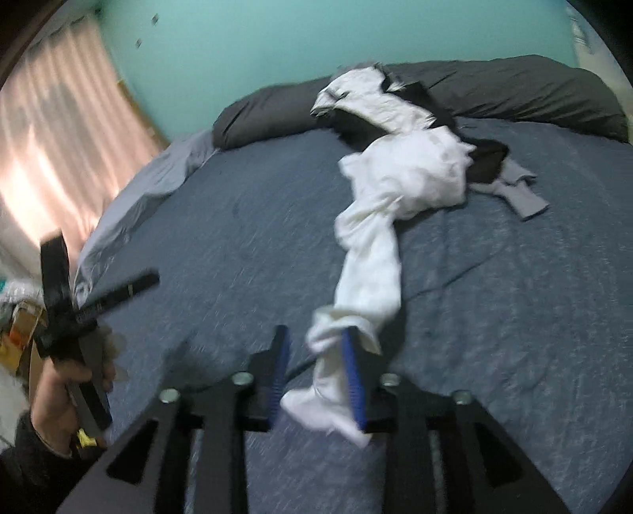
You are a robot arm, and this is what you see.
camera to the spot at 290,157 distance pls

Approximately 658 mm.

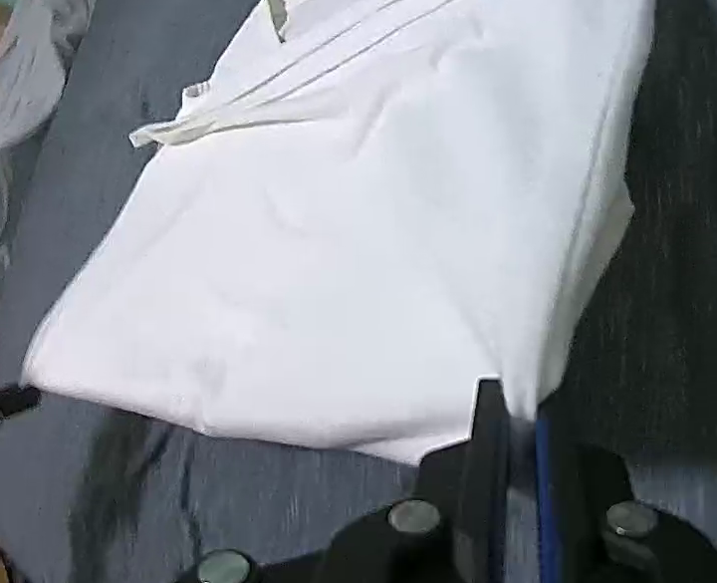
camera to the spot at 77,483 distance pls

Approximately 565 mm.

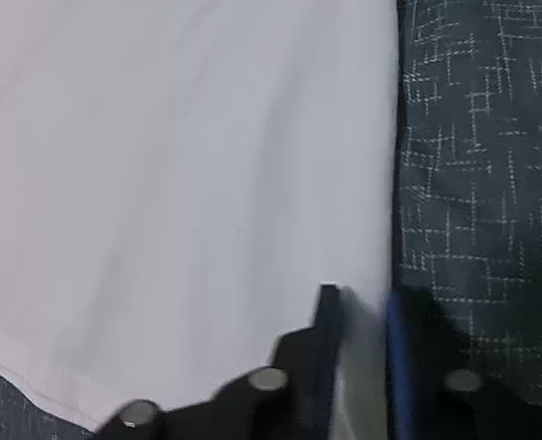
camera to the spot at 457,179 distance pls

Approximately 117 mm.

